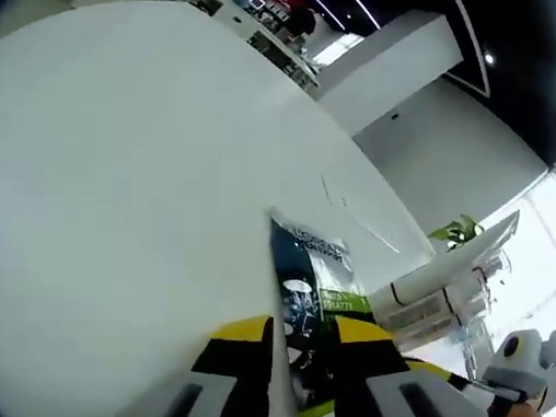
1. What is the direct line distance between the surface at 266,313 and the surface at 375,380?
They're about 8.5 centimetres apart.
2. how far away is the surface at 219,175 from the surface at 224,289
Straight line: 8.6 centimetres.
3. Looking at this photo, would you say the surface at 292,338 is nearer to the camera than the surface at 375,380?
No.
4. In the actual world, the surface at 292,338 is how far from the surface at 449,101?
369.1 centimetres or so.
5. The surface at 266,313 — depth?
The surface at 266,313 sits about 12.8 centimetres away.
